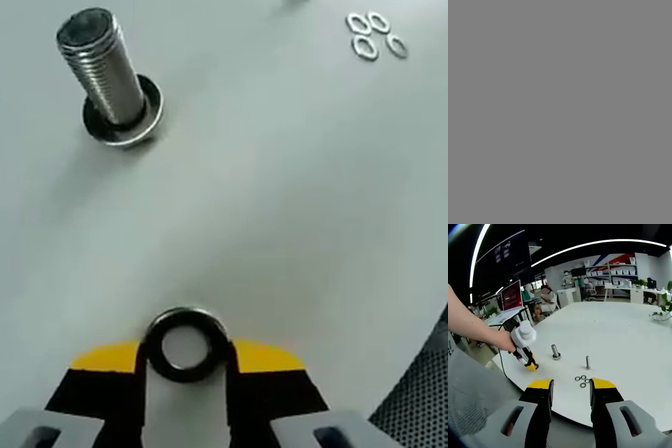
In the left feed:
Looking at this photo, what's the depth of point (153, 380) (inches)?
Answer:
4.9 in
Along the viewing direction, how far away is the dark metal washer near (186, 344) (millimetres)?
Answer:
127 mm
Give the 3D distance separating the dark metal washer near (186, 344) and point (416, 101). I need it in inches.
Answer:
7.6 in
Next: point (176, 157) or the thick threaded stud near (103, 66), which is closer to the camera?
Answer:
The thick threaded stud near (103, 66)
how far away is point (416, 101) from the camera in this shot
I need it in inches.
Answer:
6.0 in
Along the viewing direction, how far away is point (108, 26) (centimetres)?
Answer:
6.6 cm
